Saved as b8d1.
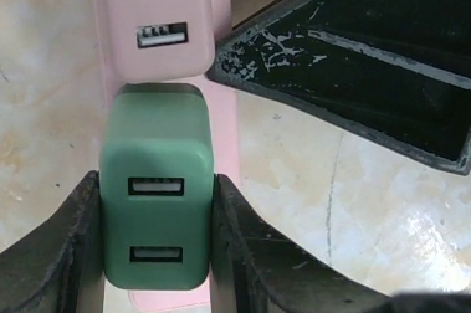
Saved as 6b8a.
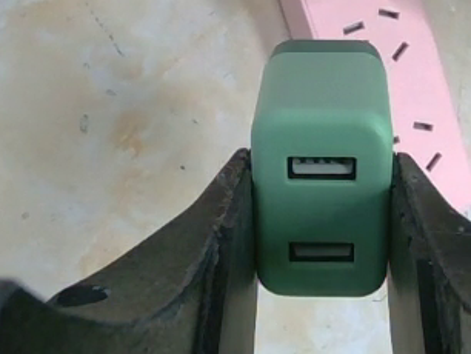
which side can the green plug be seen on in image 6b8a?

Right.

